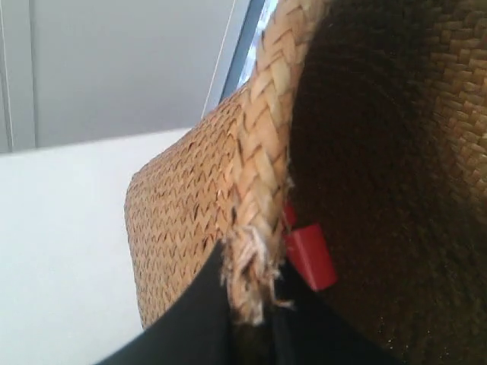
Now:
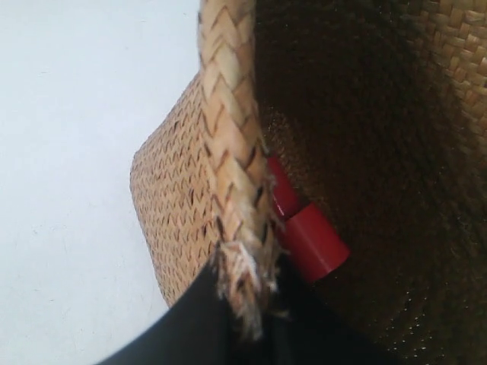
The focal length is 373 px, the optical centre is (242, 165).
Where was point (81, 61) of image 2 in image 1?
[64, 206]
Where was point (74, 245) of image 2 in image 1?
out of view
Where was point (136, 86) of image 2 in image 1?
[118, 226]
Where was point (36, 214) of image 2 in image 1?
out of view
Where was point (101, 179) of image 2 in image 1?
[77, 335]
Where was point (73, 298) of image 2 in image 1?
out of view
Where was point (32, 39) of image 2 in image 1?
[16, 188]
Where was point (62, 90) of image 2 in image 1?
[41, 238]
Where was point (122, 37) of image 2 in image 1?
[106, 178]
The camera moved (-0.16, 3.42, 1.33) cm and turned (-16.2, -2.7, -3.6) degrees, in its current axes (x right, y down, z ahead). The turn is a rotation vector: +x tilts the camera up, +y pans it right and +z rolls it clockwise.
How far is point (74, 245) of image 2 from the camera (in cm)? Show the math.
Match in image 1: out of view, so can't triangulate
Estimated depth ≈ 37.6 cm
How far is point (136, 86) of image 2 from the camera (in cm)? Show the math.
Match in image 1: (118, 226)
Lens distortion: small
Corrected for the turn = (118, 226) rotated by (16.2, 2.7, 3.6) degrees = (137, 112)
Parallax in y = 112 - 86 = 26 px
Pixels from centre = 112 - 165 = -53 px
Depth = (focal length * move down - pixels from centre * move ahead) / parallax = (373 * 3.42 - (-53) * 1.33) / 26 = (1275.66 - (-70.49)) / 26 = 1346.15 / 26 = 51.8 cm
